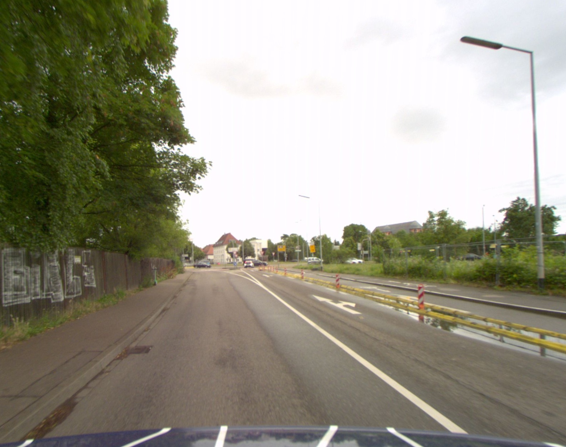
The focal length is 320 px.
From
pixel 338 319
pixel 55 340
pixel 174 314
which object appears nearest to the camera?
pixel 55 340

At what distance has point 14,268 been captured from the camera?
611 cm

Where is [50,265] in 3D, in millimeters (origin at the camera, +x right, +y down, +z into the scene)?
(-6073, 1031, 7446)

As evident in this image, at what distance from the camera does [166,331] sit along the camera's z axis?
7.48 meters

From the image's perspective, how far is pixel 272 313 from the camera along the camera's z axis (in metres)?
10.1

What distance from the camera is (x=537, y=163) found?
13028mm

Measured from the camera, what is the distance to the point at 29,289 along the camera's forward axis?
6531mm

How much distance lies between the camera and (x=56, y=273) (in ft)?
25.5

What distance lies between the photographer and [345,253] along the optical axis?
2464 inches

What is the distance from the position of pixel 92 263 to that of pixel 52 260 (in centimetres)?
343

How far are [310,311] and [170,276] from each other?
22.1 metres

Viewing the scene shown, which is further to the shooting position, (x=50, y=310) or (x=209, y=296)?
(x=209, y=296)

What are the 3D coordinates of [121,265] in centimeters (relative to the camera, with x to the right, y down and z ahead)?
(-803, 198, 1475)

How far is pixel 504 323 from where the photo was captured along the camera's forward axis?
8983 mm

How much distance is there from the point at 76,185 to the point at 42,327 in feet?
10.9

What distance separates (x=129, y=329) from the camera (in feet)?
23.5

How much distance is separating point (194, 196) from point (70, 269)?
4644 mm

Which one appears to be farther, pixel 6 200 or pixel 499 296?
pixel 499 296

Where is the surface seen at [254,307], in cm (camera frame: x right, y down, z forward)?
(-110, 304, 1153)

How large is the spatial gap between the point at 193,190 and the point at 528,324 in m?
10.1

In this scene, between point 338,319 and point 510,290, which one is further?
point 510,290

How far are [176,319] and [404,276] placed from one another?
55.5ft

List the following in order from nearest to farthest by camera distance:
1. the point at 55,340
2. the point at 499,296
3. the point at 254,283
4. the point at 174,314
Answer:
the point at 55,340 → the point at 174,314 → the point at 499,296 → the point at 254,283
